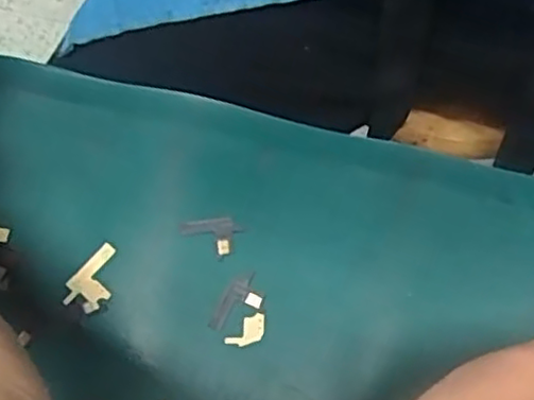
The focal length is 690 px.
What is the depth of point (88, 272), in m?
0.263
